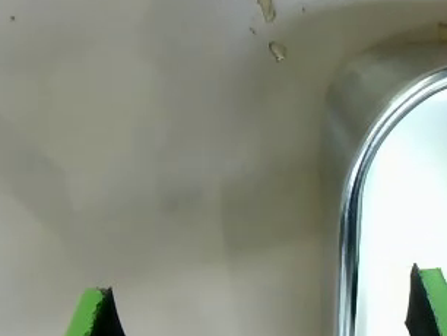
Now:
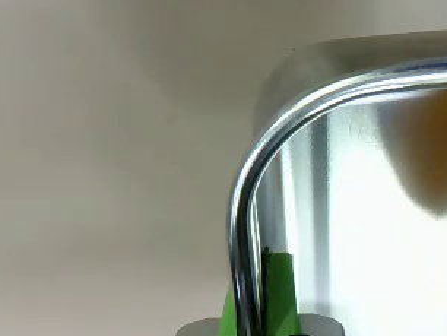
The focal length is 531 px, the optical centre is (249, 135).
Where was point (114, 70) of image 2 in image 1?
[241, 203]
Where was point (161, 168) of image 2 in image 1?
[313, 321]
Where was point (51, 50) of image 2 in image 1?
[130, 182]
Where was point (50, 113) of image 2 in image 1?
[138, 273]
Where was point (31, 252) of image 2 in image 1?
out of view
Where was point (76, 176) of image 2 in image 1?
out of view
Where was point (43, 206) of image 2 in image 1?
out of view
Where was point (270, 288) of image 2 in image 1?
on the gripper
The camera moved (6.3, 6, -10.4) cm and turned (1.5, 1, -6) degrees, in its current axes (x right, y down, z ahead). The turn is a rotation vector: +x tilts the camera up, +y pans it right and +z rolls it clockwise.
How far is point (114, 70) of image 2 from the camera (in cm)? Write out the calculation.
Match in image 1: (241, 203)
Lens distortion: small
With the camera's turn undone = (241, 203) rotated by (-1.5, -1, 6) degrees = (224, 215)
Disparity in y = 215 - 70 = 145 px
Pixels from centre = 215 - 135 = 80 px
Depth = (focal length * move down - pixels from centre * move ahead) / disparity = (531 * 6 - 80 * (-10.4)) / 145 = (3186 - (-832)) / 145 = 4018 / 145 = 27.7 cm
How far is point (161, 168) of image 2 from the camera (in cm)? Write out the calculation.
Match in image 1: (313, 321)
Lens distortion: too large to triangulate
Depth by eye ~ 29.8 cm
